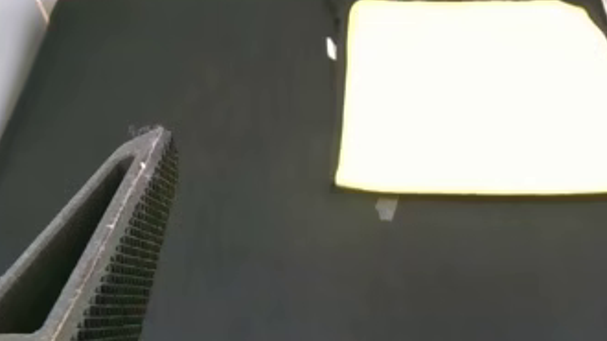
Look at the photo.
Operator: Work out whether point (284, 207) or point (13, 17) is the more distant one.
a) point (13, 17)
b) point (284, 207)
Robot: a
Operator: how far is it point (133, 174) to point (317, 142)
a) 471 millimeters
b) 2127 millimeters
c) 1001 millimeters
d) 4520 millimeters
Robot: a
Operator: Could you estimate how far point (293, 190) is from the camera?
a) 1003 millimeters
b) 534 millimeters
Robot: b
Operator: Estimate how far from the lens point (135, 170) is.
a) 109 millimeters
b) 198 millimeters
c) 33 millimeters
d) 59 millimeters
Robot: a
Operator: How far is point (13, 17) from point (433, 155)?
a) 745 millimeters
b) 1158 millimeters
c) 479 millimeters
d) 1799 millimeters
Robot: c
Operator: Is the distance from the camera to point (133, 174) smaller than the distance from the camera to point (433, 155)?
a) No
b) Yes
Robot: b
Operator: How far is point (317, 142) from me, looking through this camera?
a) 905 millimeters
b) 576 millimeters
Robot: b
